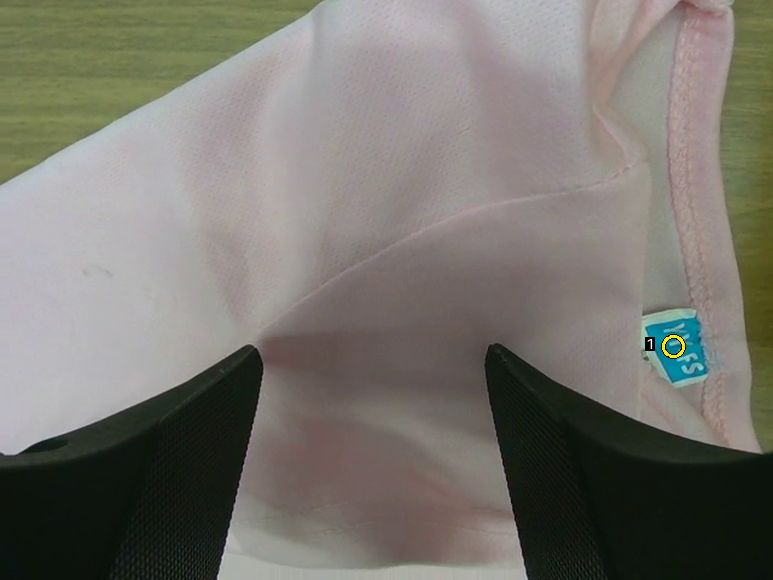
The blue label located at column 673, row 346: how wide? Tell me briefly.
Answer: It's about 0.017m across.
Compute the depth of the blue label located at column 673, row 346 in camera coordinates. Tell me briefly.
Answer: I'd estimate 0.137m.
